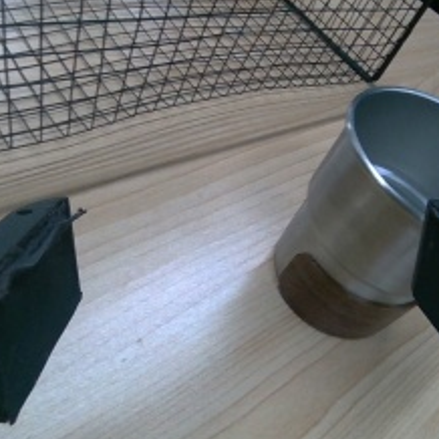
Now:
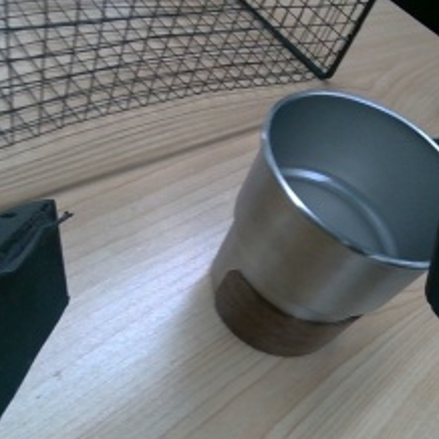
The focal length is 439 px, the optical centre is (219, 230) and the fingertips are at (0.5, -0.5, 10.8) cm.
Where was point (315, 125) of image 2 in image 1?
[387, 121]
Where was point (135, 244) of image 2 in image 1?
[203, 227]
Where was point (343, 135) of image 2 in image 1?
[412, 132]
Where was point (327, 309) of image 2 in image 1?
[393, 290]
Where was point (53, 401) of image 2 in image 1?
[137, 365]
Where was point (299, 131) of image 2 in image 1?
[374, 125]
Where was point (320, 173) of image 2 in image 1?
[383, 167]
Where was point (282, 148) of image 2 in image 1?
[363, 137]
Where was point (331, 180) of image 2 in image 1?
[393, 174]
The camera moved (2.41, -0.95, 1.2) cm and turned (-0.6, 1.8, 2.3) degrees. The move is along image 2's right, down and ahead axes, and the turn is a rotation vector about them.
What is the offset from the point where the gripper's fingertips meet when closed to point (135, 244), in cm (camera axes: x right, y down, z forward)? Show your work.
In image 1: (203, 227)
Lens distortion: small
With the camera's turn undone = (203, 227) rotated by (0.6, -1.8, -2.3) degrees = (189, 223)
Parallax in x = 189 - 135 = 54 px
Pixels from centre = 189 - 219 = -30 px
Depth = (focal length * move right - pixels from centre * move ahead) / parallax = (439 * 2.41 - (-30) * 1.2) / 54 = (1057.99 - (-36)) / 54 = 1093.99 / 54 = 20.3 cm
Right of the camera = (x - centre x) * depth / focal length = (135 - 219) * 20.3 / 439 = -3.9 cm
Down from the camera = (y - centre y) * depth / focal length = (244 - 230) * 20.3 / 439 = 0.6 cm
Offset = (right, down, depth) - fingertips = (-3.9, 0.6, 20.3) - (0.5, -0.5, 10.8) = (-4.4, 1.1, 9.5) cm
Would closing now pinch that exact spot? no
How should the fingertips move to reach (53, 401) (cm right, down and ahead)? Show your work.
In image 1: (137, 365)
Lens distortion: small
With the camera's turn undone = (137, 365) rotated by (0.6, -1.8, -2.3) degrees = (128, 364)
Parallax in x = 128 - 53 = 75 px
Pixels from centre = 128 - 219 = -91 px
Depth = (focal length * move right - pixels from centre * move ahead) / parallax = (439 * 2.41 - (-91) * 1.2) / 75 = (1057.99 - (-109.2)) / 75 = 1167.19 / 75 = 15.6 cm
Right of the camera: about -6.0 cm
Down from the camera: about 6.2 cm
Offset = (right, down, depth) - fingertips = (-6.0, 6.2, 15.6) - (0.5, -0.5, 10.8) = (-6.5, 6.7, 4.8) cm
Would closing now pinch that exact spot? no
